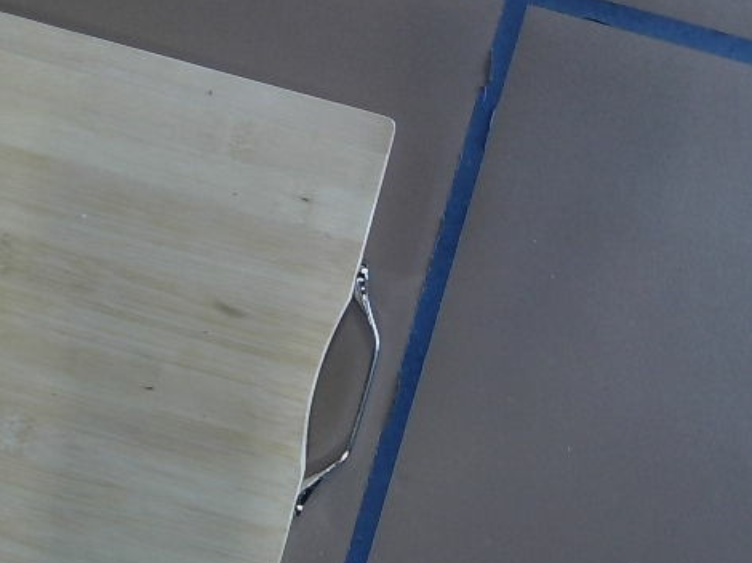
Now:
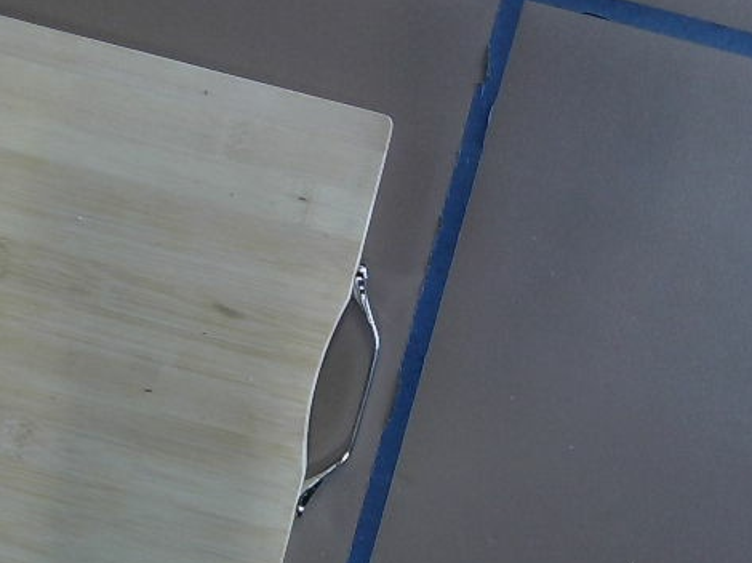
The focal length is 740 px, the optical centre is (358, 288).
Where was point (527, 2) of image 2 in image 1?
[530, 7]
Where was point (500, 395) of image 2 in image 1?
[498, 397]
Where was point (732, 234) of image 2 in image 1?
[730, 239]
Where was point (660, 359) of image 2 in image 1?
[657, 362]
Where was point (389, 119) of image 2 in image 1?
[392, 121]
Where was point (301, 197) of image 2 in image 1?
[303, 197]
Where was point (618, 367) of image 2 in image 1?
[616, 370]
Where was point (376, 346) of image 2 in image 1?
[377, 346]
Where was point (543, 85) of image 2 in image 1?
[545, 89]
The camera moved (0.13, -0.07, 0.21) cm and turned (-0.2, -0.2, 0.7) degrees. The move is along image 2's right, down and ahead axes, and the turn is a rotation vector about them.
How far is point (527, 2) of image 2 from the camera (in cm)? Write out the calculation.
Match in image 1: (530, 7)
Lens distortion: small
Corrected for the turn = (530, 7) rotated by (0.2, 0.2, -0.7) degrees = (529, 2)
Parallax in x = 529 − 527 = 2 px, too small to triangulate
Estimated depth ≈ 32.5 cm
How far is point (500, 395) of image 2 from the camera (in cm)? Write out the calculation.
Match in image 1: (498, 397)
Lens distortion: small
Corrected for the turn = (498, 397) rotated by (0.2, 0.2, -0.7) degrees = (502, 393)
Parallax in x = 502 − 500 = 2 px, too small to triangulate
Estimated depth ≈ 33.8 cm
